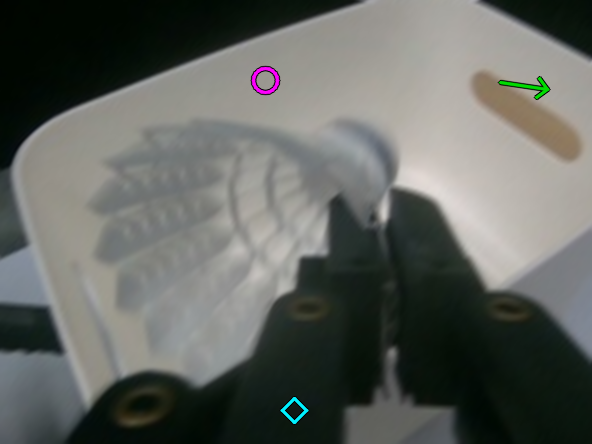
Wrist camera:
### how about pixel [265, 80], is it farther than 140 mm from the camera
Yes

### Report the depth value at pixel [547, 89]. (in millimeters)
262 mm

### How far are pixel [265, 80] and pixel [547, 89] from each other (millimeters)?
159 mm

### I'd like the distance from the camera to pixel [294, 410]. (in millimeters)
53 mm

